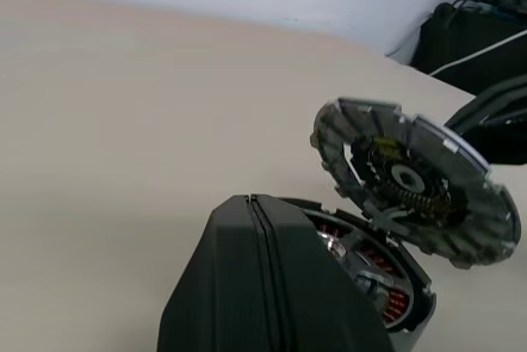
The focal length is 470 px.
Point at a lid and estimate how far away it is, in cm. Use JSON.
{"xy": [415, 177], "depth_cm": 14.7}
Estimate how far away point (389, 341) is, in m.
0.06
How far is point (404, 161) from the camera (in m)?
0.14
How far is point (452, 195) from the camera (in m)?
0.14
